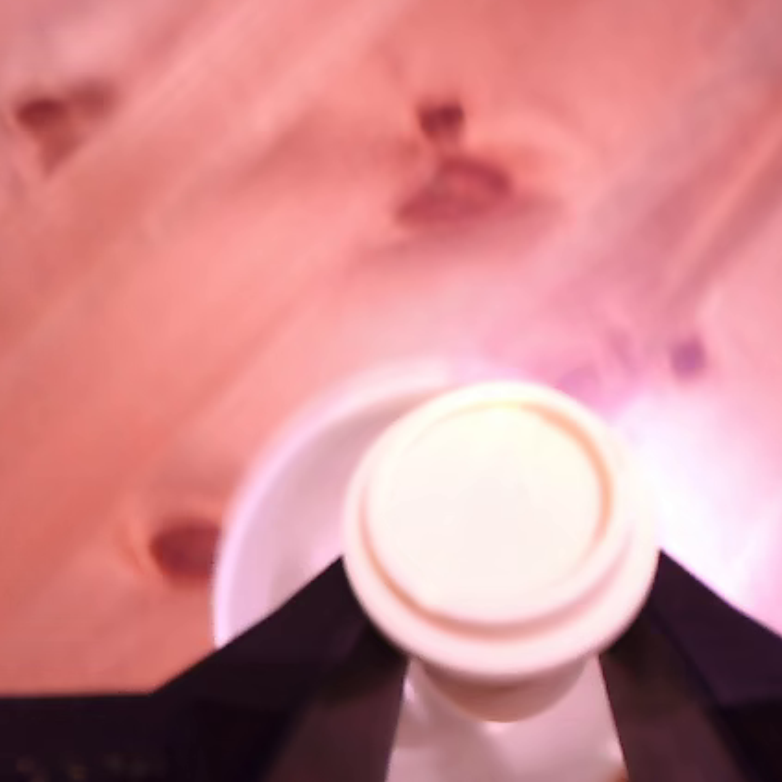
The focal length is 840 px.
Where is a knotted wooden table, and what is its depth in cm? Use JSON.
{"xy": [200, 191], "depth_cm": 25.7}
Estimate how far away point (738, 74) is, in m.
0.270
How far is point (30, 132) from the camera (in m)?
0.262
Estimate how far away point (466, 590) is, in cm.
8.1
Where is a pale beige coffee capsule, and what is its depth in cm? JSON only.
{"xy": [501, 525], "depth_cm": 8.5}
